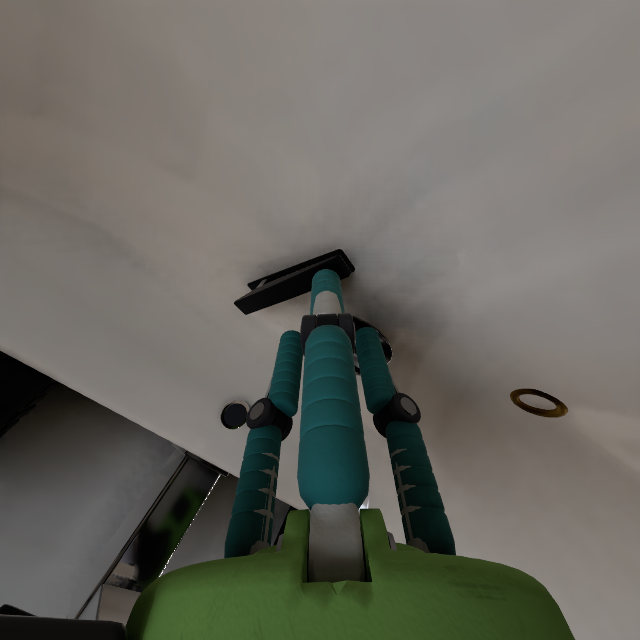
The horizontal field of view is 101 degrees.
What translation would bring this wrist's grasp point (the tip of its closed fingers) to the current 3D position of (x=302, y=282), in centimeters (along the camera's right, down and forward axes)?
(-1.4, -2.7, 0.4)

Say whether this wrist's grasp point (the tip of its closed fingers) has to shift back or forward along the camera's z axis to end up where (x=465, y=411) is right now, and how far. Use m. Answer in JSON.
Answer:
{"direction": "forward", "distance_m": 0.050}

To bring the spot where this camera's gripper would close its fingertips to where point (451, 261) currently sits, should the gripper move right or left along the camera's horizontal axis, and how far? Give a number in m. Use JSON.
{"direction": "right", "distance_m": 0.046}

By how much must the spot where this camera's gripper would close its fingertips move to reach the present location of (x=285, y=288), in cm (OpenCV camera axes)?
(-2.4, -2.5, 1.1)

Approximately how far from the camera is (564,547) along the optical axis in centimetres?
19.6

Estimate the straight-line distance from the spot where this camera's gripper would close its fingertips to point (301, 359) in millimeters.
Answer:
19

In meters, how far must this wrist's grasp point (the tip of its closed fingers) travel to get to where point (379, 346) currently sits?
0.027

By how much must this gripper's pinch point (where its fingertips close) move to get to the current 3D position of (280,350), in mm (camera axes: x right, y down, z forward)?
(-25, 9, 2)

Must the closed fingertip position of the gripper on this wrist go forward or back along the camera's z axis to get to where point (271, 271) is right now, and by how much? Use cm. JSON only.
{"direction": "forward", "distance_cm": 2.5}

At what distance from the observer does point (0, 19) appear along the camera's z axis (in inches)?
3.12

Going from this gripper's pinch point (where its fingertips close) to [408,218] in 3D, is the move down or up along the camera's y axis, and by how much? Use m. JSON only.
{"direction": "up", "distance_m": 0.044}

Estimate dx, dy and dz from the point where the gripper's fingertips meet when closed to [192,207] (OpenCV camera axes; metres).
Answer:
(-0.070, -0.065, 0.001)

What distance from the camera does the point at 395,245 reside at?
0.349 ft

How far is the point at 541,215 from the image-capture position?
7.1 centimetres

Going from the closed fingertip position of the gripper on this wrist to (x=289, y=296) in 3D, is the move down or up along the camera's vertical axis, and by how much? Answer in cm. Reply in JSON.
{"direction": "up", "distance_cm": 2.1}

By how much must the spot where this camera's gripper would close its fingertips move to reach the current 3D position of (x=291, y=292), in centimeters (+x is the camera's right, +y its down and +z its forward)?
(-2.0, -2.3, 1.2)

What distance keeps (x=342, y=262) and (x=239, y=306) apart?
82 millimetres

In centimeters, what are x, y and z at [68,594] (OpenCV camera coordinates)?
(-22.8, 24.8, 23.5)

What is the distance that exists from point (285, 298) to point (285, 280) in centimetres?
1.3
